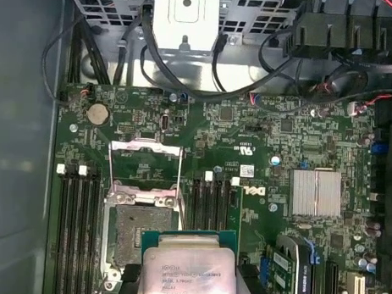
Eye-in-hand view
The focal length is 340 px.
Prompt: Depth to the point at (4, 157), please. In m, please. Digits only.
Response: 0.224

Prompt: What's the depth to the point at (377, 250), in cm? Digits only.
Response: 32.0

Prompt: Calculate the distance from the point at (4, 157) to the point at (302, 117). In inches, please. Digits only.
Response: 10.2

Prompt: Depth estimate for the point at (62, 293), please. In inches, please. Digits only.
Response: 11.9

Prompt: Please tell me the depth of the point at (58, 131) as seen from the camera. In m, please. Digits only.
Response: 0.316

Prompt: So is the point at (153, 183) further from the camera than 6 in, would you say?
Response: Yes

